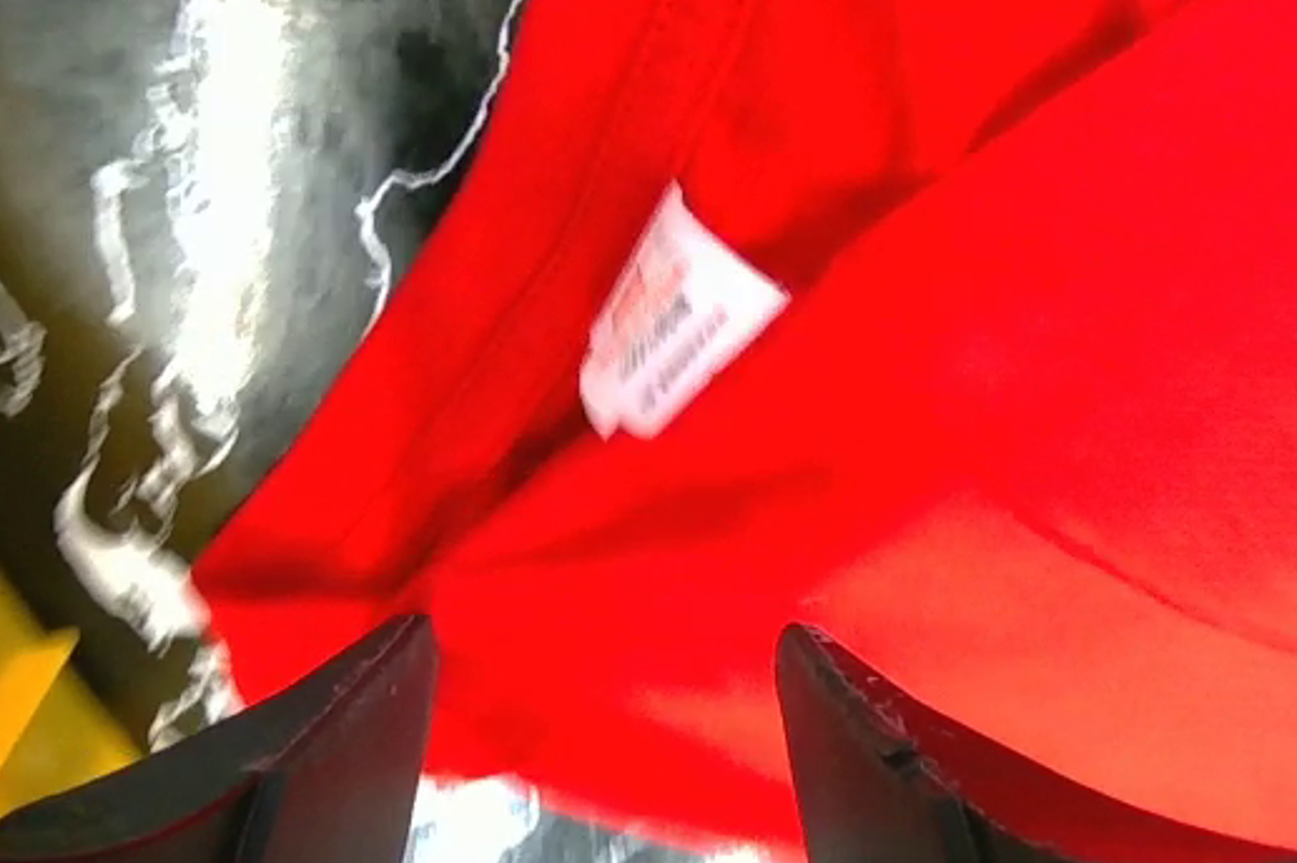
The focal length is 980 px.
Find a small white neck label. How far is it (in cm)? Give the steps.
Position in the image: (688, 307)
Endpoints: (583, 394), (727, 246)
Apparent span = √((727 − 583)² + (394 − 246)²) = 206 px
True span ≈ 3.0 cm
Distance = focal length × true span ÷ apparent span = 980 × 3.0 ÷ 206 = 14.3 cm
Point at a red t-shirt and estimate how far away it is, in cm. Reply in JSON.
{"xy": [1059, 440], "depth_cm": 15.0}
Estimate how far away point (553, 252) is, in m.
0.133
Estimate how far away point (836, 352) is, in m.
0.144
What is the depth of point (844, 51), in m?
0.125
